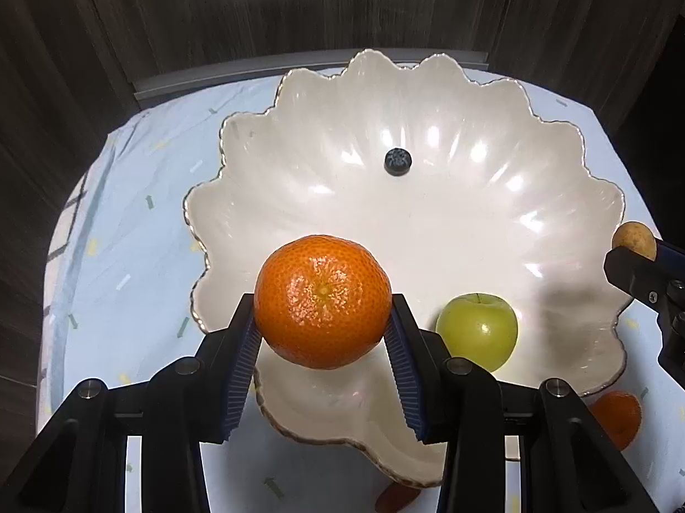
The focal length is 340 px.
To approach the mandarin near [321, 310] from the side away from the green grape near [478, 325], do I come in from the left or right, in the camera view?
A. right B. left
B. left
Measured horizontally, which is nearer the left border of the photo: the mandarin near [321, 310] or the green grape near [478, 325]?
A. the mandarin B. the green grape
A. the mandarin
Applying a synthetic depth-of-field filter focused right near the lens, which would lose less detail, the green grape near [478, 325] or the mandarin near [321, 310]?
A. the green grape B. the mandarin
B. the mandarin
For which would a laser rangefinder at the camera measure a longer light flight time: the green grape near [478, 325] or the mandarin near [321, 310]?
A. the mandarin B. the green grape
B. the green grape
